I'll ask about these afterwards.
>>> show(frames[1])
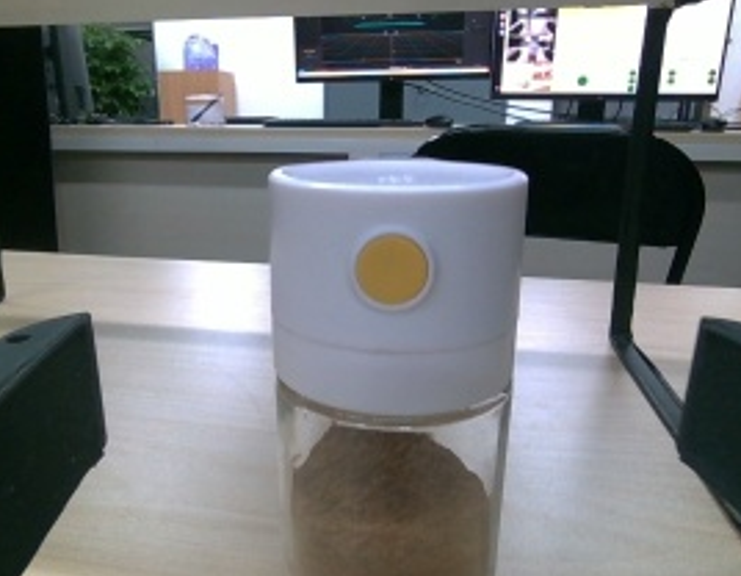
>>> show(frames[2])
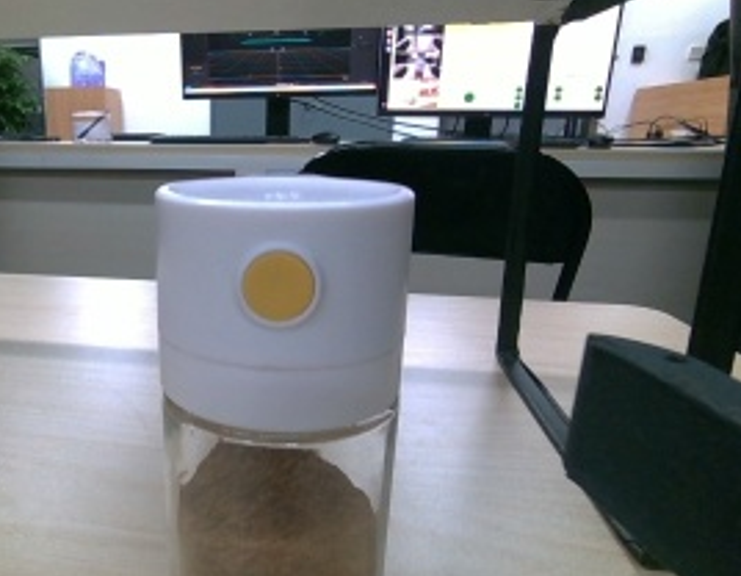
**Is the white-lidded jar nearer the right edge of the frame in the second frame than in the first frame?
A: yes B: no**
B

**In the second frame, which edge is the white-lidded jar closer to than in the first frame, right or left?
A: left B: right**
A

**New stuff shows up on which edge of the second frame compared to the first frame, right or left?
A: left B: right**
B

